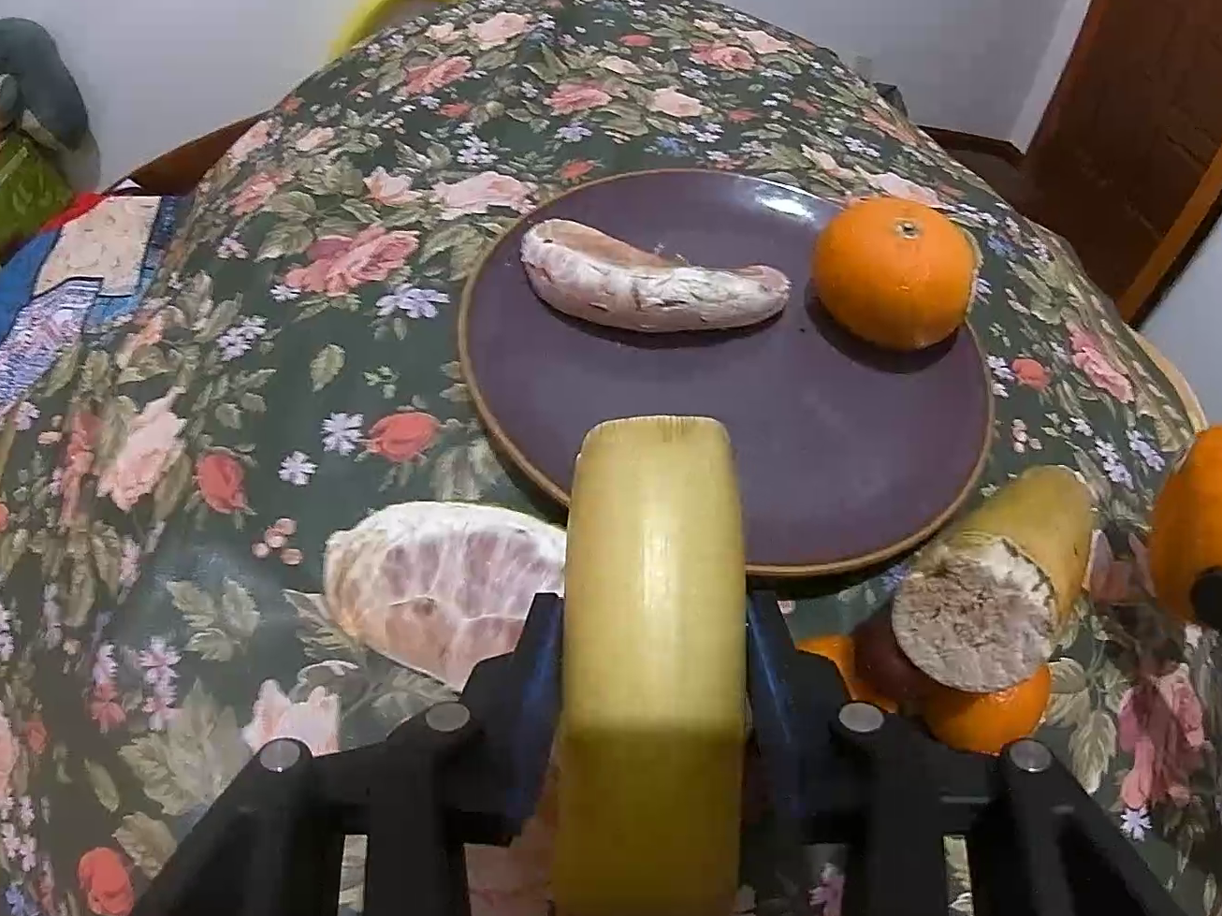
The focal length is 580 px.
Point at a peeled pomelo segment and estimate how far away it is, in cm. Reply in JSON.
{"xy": [651, 291], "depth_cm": 18.3}
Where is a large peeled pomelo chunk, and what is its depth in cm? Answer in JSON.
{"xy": [444, 574], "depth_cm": 13.0}
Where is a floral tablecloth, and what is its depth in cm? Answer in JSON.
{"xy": [189, 420], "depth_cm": 14.7}
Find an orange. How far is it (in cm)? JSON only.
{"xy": [894, 270], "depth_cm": 17.9}
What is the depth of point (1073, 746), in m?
0.126
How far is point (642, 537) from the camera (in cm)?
10.3
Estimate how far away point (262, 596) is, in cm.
12.9
